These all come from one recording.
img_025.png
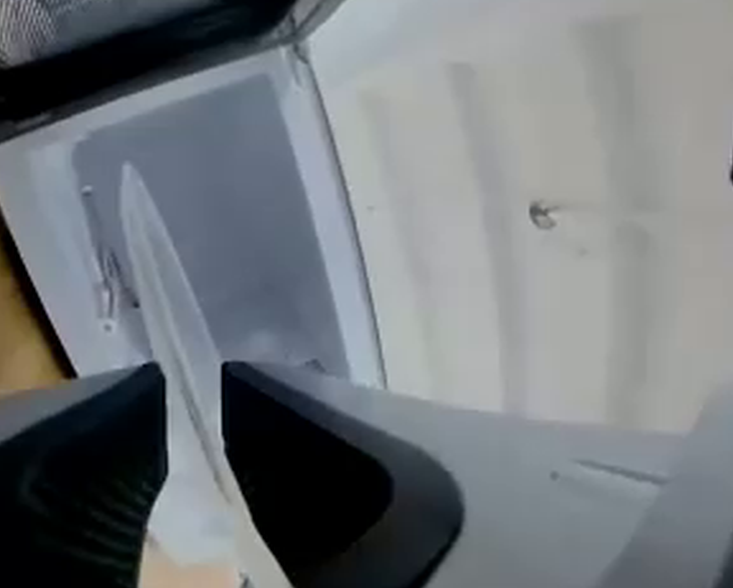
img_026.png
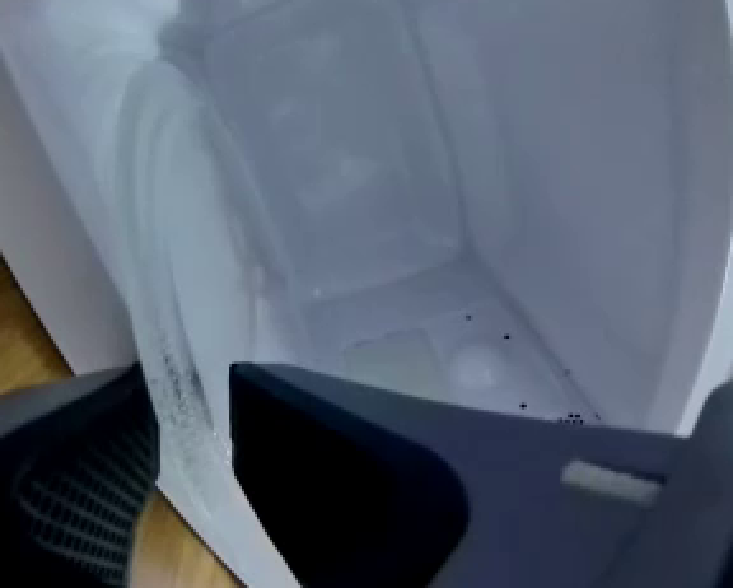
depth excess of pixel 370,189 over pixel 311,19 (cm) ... 8
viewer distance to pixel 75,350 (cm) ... 9
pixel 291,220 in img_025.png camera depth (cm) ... 27
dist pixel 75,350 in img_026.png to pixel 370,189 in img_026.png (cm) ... 29
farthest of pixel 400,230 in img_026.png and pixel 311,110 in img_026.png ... pixel 400,230 in img_026.png
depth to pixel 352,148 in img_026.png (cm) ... 32
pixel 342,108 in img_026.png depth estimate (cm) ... 30
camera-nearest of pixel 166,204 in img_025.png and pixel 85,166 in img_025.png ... pixel 85,166 in img_025.png
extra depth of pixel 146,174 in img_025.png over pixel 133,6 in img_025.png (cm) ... 11
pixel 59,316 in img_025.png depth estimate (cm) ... 21
